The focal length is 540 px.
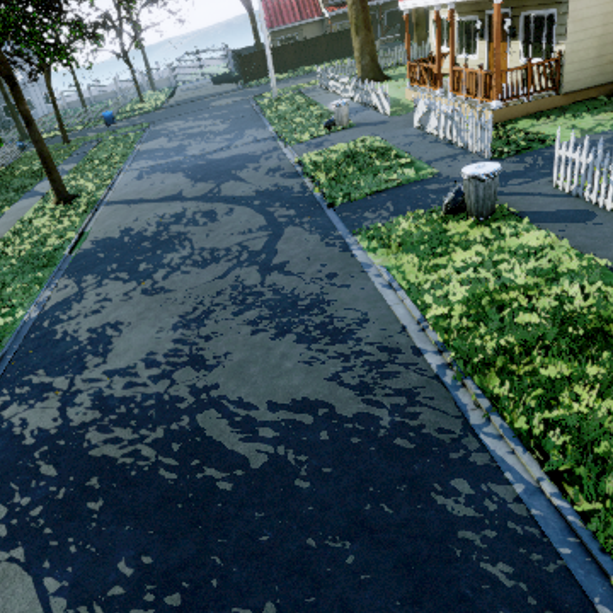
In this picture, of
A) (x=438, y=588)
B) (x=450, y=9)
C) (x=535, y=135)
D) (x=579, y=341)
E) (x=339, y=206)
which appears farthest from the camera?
(x=450, y=9)

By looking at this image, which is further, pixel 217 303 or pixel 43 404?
pixel 217 303

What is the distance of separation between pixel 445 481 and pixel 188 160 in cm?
1994

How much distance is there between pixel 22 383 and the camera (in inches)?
328

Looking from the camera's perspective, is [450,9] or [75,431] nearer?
[75,431]

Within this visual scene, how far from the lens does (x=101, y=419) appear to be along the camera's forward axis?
7080mm

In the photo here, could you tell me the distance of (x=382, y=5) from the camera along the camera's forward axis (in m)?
53.5

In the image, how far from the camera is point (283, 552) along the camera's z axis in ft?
15.7

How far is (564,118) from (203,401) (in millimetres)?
13526

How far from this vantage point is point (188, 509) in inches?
212

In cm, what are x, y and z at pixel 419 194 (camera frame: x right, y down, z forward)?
(246, -245, 1293)

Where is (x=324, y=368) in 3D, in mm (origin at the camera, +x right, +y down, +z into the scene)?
(205, 860, 7383)

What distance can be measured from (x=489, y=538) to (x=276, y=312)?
206 inches

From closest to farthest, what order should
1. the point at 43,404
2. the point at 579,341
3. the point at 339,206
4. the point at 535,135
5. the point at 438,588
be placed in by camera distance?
the point at 438,588, the point at 579,341, the point at 43,404, the point at 339,206, the point at 535,135

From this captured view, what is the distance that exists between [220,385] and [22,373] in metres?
3.79

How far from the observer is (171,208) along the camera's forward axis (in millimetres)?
16381

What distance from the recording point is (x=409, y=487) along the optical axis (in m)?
5.30

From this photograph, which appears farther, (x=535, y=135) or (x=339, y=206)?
(x=535, y=135)

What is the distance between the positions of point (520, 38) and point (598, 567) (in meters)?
18.1

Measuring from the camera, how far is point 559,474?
5.28 meters

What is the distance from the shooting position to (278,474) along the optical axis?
569 centimetres

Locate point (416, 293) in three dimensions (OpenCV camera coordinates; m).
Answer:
(1.65, -0.16, 8.74)

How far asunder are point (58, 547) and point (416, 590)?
3529 mm
